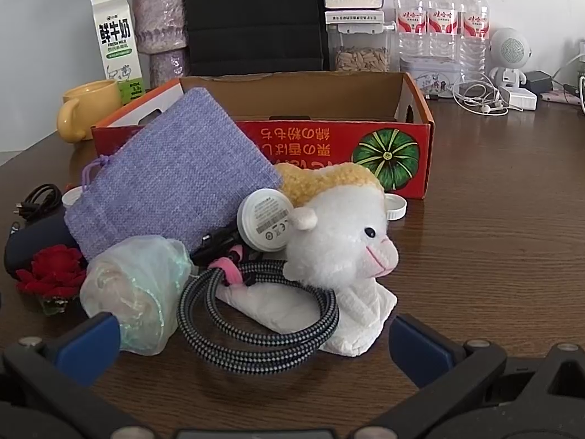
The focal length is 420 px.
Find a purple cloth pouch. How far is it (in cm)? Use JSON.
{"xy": [179, 180], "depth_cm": 27.6}
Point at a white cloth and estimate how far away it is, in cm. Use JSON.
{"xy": [281, 308], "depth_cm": 23.9}
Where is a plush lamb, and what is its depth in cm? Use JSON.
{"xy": [339, 245], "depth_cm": 21.2}
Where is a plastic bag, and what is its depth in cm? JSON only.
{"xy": [136, 280], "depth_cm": 20.3}
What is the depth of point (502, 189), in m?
0.35
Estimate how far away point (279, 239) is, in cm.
25.8
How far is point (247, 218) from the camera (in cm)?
25.4
